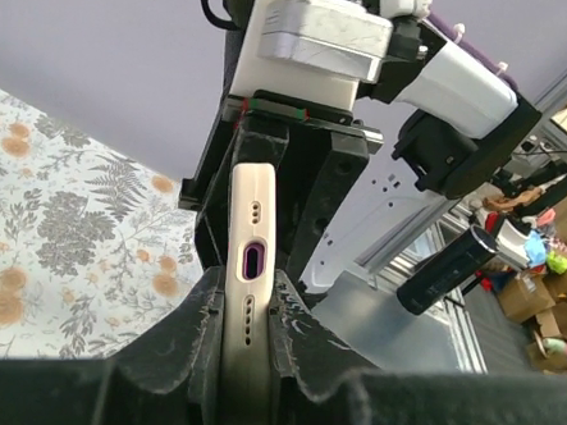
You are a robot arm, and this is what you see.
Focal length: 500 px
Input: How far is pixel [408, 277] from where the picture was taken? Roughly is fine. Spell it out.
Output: One thousand one hundred nineteen millimetres
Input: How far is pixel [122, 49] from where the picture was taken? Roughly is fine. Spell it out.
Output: Seven hundred ninety-nine millimetres
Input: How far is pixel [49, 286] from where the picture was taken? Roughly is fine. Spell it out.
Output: Five hundred eighty-nine millimetres
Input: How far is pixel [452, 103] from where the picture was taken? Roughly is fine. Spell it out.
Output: Four hundred forty millimetres
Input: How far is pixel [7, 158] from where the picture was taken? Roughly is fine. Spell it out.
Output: Six hundred eighty-eight millimetres
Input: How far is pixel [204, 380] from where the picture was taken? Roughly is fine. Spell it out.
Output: Seventy-four millimetres
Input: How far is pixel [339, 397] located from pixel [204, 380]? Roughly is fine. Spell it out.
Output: Thirty-seven millimetres
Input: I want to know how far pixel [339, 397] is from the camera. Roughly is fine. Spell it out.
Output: Forty-two millimetres
